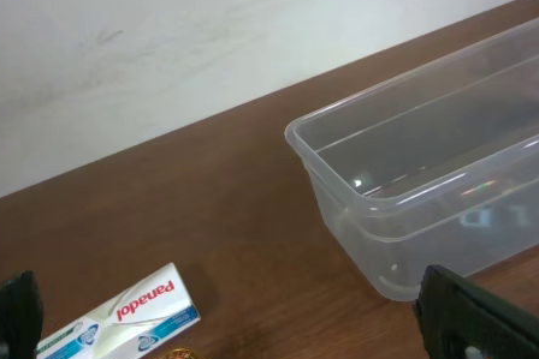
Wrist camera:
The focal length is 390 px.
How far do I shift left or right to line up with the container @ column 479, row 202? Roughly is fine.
14 centimetres right.
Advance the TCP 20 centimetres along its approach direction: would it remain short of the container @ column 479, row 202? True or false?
False.
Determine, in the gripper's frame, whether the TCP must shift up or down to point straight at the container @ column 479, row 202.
Down.
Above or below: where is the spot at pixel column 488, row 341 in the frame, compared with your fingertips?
Below.
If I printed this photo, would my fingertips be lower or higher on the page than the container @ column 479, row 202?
Lower.
